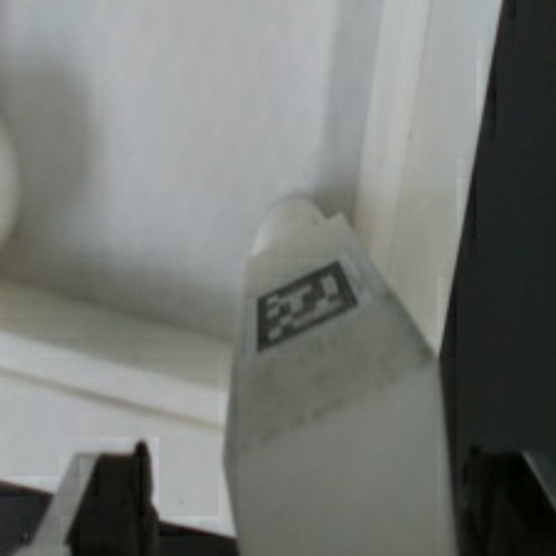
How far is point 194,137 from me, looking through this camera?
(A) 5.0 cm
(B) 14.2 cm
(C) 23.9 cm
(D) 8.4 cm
B
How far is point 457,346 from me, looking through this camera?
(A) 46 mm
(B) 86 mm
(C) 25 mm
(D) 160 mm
D
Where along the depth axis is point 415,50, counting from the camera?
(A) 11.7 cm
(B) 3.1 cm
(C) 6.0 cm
A
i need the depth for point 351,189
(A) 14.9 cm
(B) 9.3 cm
A
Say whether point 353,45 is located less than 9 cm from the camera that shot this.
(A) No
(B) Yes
A
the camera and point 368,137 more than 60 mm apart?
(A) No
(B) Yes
B
